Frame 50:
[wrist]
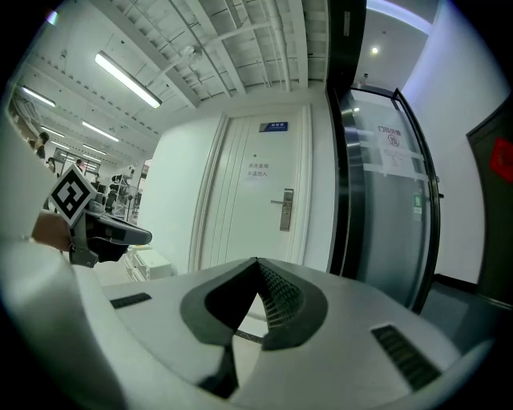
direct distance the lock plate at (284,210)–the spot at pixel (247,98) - 160.1 cm
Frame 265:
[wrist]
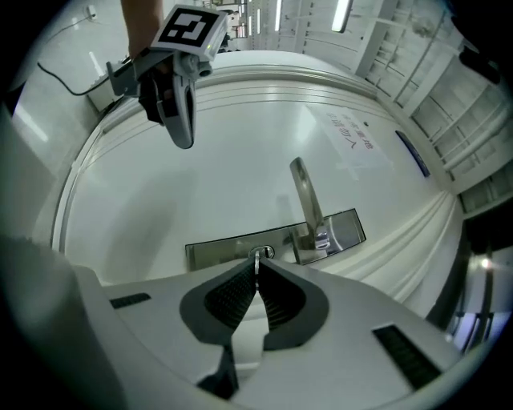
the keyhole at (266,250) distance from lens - 18.9 cm
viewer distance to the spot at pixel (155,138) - 30.4 cm
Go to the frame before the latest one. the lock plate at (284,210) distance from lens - 96.4 cm
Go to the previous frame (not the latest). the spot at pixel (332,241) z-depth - 78.3 cm
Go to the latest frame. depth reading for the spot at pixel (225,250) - 18.9 cm
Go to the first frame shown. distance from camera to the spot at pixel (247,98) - 136.7 cm
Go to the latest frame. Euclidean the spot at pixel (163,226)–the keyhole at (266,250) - 20.8 cm
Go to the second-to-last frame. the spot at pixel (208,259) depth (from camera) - 104.6 cm
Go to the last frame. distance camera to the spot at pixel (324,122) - 32.9 cm
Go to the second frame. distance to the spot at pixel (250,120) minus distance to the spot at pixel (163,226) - 11.3 cm
